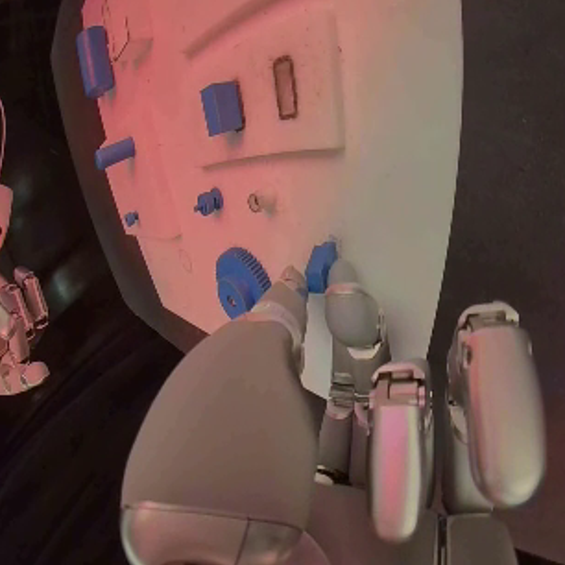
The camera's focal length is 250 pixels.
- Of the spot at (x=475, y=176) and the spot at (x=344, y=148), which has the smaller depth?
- the spot at (x=475, y=176)
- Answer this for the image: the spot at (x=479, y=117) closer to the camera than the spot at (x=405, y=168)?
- yes
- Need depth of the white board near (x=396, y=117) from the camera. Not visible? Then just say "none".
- 91mm
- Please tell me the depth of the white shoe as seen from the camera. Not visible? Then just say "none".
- none
